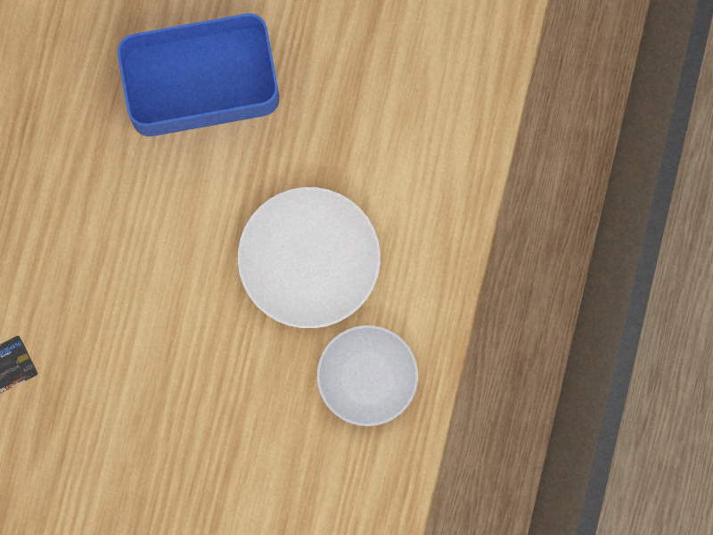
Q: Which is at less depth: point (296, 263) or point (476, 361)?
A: Point (296, 263)
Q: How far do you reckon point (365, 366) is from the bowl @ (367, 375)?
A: 0.01 meters
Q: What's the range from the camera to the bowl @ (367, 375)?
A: 3.32 meters
